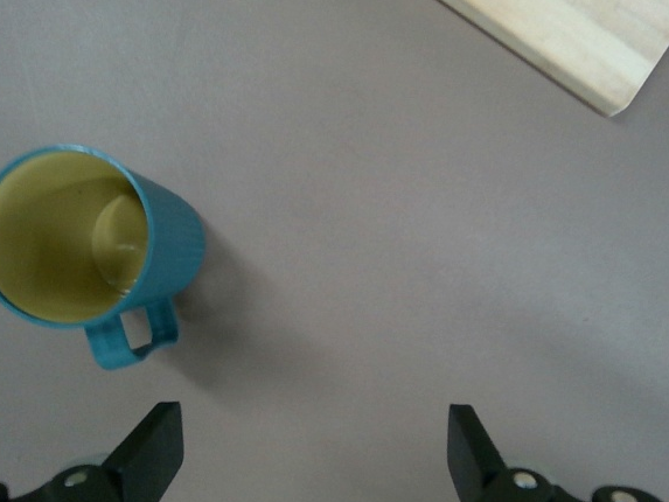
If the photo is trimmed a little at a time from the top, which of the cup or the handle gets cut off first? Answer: The cup.
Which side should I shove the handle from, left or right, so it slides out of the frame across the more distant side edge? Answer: Left.
